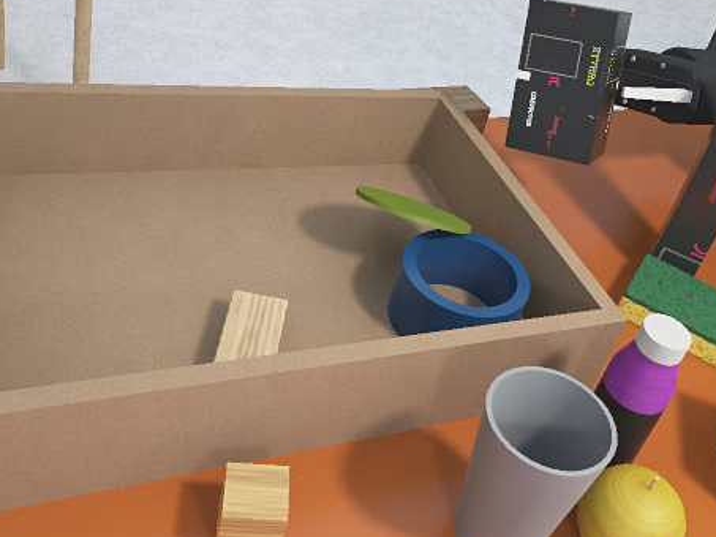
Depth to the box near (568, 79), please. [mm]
671
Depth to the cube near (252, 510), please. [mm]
468
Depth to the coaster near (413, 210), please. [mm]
642
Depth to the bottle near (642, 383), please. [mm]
510
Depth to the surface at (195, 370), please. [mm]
476
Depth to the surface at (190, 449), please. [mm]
503
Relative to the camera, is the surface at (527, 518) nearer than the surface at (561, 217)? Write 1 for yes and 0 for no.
1
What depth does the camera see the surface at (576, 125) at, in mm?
678
